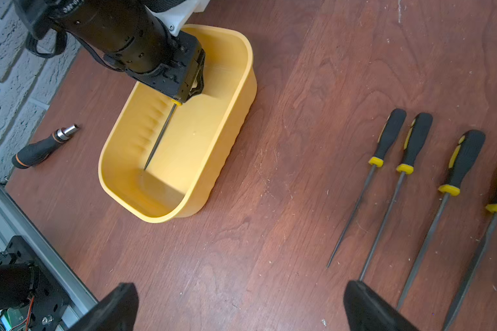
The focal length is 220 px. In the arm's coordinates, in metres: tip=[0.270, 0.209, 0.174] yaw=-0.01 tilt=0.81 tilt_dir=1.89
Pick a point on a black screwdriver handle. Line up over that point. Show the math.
Black screwdriver handle: pixel (463, 159)
Spot straight below the gripper: (291, 263)
Gap right in the image ≈ 0.167 m
Gap up in the image ≈ 0.092 m
Image right, in the arm's axes = (cos(yaw), sin(yaw)) = (cos(-0.01), sin(-0.01)) = (1.000, -0.010)
Image up, in the arm's axes = (-sin(yaw), cos(yaw)) = (0.010, 1.000)
Move = gap right × image right + gap up × image up = 0.167 × (1.000, -0.010) + 0.092 × (0.010, 1.000) = (0.168, 0.090) m
New position = tip + move = (0.270, 0.209) + (0.168, 0.090) = (0.438, 0.299) m
Distance to move = √(0.168² + 0.090²) = 0.191 m
Lined up already (within 0.02 m)? 0.191 ≥ 0.02, so no
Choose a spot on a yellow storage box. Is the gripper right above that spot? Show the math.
Yellow storage box: pixel (162, 193)
Spot straight below the gripper: (291, 263)
Gap right in the image ≈ -0.183 m
Gap up in the image ≈ 0.085 m
Image right, in the arm's axes = (cos(yaw), sin(yaw)) = (cos(-0.01), sin(-0.01)) = (1.000, -0.010)
Image up, in the arm's axes = (-sin(yaw), cos(yaw)) = (0.010, 1.000)
Move = gap right × image right + gap up × image up = -0.183 × (1.000, -0.010) + 0.085 × (0.010, 1.000) = (-0.182, 0.087) m
New position = tip + move = (0.270, 0.209) + (-0.182, 0.087) = (0.088, 0.296) m
Distance to move = √((-0.182)² + 0.087²) = 0.202 m
Lined up (within 0.02 m)? 0.202 ≥ 0.02, so no
